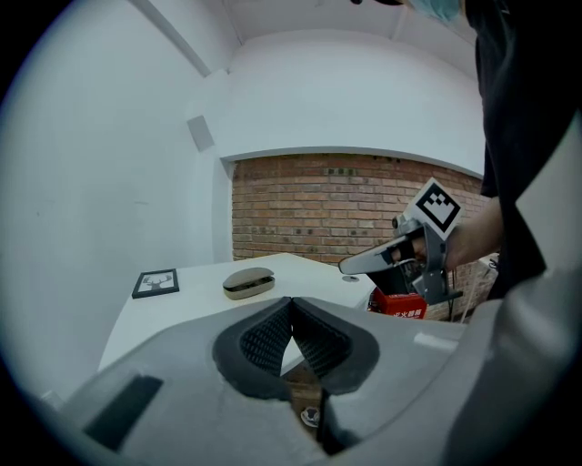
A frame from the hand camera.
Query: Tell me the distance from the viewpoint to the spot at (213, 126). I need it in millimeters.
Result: approximately 719 millimeters
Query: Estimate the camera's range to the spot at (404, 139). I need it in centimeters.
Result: approximately 63.5 centimeters
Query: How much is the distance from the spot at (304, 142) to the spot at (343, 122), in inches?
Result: approximately 11.0 inches
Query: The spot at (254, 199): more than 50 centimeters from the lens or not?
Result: yes
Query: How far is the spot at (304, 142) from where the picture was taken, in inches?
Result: approximately 28.8 inches
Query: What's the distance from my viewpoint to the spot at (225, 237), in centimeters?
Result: approximately 94.2 centimeters
